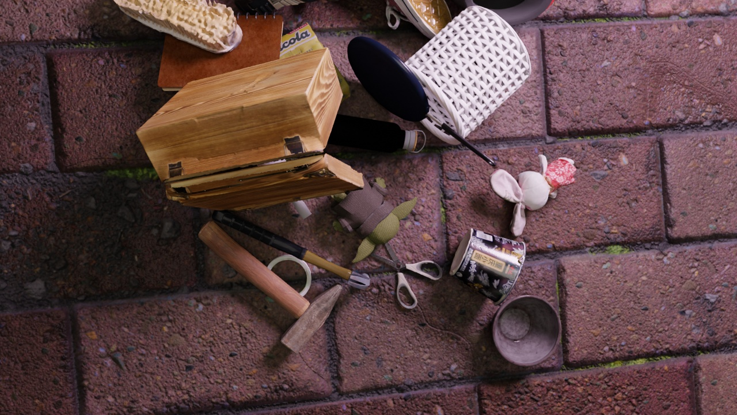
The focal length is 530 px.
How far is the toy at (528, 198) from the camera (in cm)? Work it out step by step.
Opposite edges: (496, 194), (573, 161)
Physical size ~ 17.4 cm
Size in the image = sqrt((573 - 496)**2 + (194 - 161)**2) = 84 px
Depth = focal length * physical size / size in the image = 530 * 17.4 / 84 = 109.8 cm
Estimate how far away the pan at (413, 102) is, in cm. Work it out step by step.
Opposite edges: (378, 42), (490, 165)
Physical size ~ 30.8 cm
Size in the image = sqrt((490 - 378)**2 + (165 - 42)**2) = 166 px
Depth = focal length * physical size / size in the image = 530 * 30.8 / 166 = 98.3 cm
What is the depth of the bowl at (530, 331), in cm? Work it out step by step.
Opposite edges: (526, 295), (526, 366)
Physical size ~ 14.9 cm
Size in the image = 366 - 295 = 71 px
Depth = focal length * physical size / size in the image = 530 * 14.9 / 71 = 111.2 cm
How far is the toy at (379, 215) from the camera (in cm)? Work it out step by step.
Opposite edges: (347, 231), (416, 197)
Physical size ~ 15.2 cm
Size in the image = sqrt((416 - 347)**2 + (231 - 197)**2) = 77 px
Depth = focal length * physical size / size in the image = 530 * 15.2 / 77 = 104.6 cm
